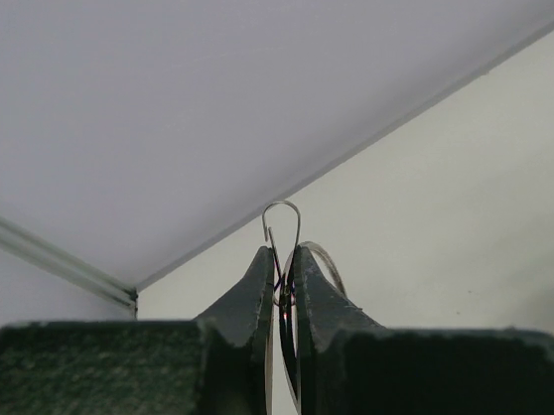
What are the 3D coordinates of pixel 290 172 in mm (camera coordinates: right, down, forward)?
(23, -60, 667)

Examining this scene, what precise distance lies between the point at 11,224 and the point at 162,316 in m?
0.27

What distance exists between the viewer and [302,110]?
1.952ft

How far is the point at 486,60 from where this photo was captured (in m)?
0.59

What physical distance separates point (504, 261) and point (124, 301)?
0.65 meters

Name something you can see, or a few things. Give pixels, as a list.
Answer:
- keyring (282, 221)

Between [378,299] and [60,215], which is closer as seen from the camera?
[378,299]

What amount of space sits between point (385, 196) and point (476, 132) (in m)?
0.15

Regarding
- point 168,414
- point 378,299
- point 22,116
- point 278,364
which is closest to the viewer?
point 168,414

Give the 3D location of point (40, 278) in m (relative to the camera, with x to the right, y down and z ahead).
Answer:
(-0.379, 0.114, 0.630)

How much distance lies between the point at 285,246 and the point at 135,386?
570 millimetres

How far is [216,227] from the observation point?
71.1 centimetres

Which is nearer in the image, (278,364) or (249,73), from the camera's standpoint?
(278,364)

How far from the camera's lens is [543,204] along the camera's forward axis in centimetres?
42.4

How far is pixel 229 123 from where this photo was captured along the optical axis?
0.58 meters

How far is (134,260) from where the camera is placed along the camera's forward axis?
721mm

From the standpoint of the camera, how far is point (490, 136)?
0.51 meters

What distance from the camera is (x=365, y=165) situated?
0.60 metres
